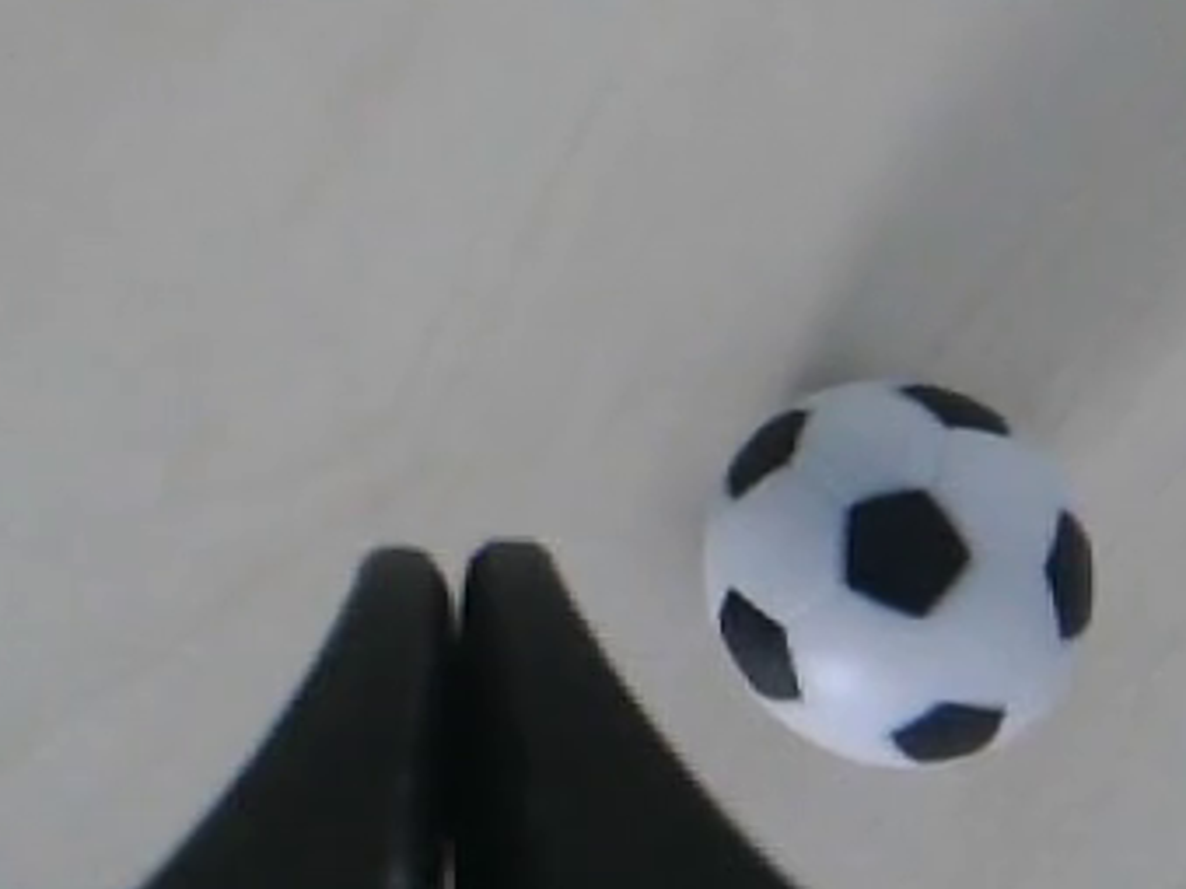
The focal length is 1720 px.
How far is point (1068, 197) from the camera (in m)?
0.18
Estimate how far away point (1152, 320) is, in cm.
18.4
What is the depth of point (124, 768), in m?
0.18
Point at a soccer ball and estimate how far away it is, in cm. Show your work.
Pixel: (897, 572)
Opposite edges: (708, 574), (1089, 574)
Apparent size = 1089 - 708 = 381 px
Real size ≈ 3.3 cm
Distance from the camera = focal length * real size / apparent size = 1720 * 3.3 / 381 = 14.9 cm
